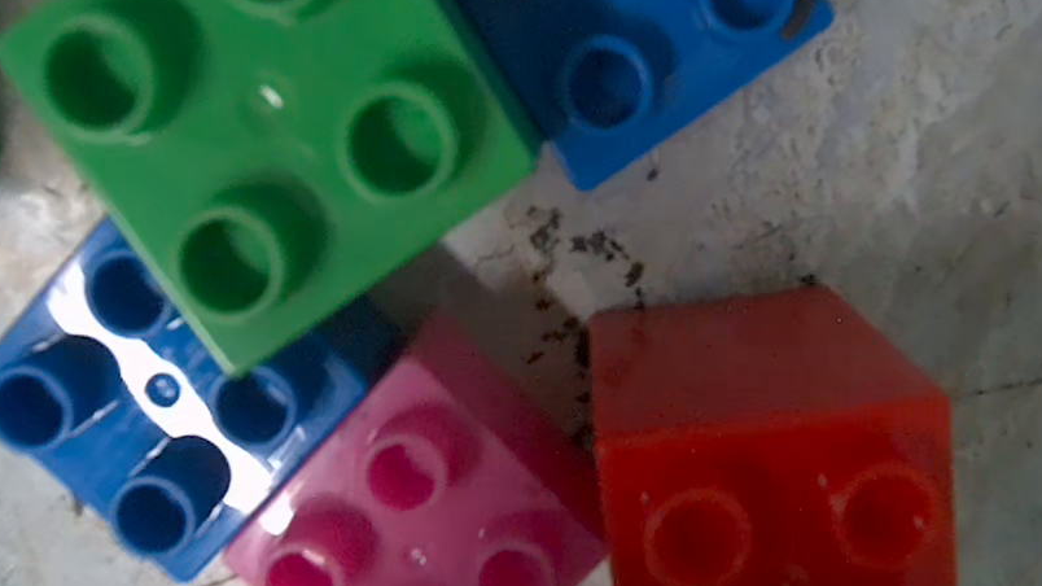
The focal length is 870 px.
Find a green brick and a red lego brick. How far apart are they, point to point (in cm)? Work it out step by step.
Green brick: at (254, 75), depth ~ 6.7 cm
Red lego brick: at (773, 427), depth ~ 7.3 cm
Gap across the image ~ 4.9 cm
Depth gap = 7.3 - 6.7 = 0.6 cm
Straight-line distance = sqrt(gap across the image**2 + depth gap**2) = sqrt(4.9**2 + 0.6**2) = 4.9 cm
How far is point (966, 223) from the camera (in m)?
0.112
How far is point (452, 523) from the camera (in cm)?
9.5
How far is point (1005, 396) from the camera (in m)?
0.117
